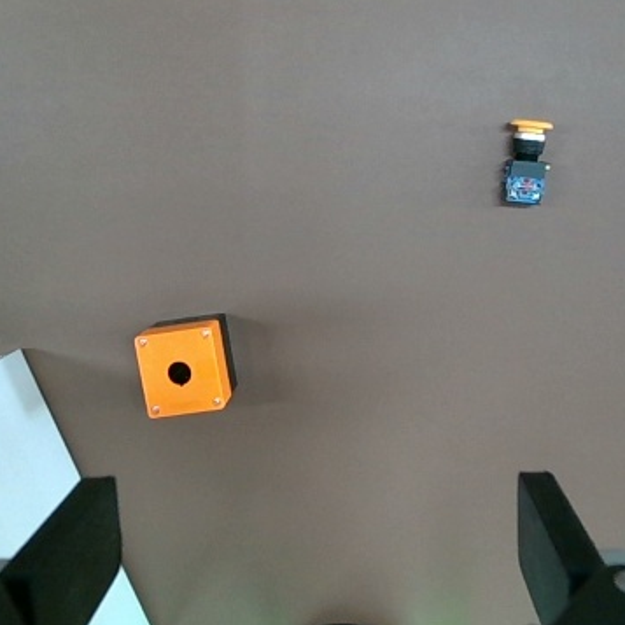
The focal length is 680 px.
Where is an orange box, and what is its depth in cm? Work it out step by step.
Pixel: (186, 363)
Endpoints: (179, 321), (193, 413)
Span in the image = sqrt((193 - 179)**2 + (413 - 321)**2) = 93 px
Actual span ~ 8.4 cm
Depth = focal length * actual span / span in the image = 680 * 8.4 / 93 = 61.4 cm
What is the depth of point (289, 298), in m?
0.666
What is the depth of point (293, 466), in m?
0.684
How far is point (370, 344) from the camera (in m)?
0.670
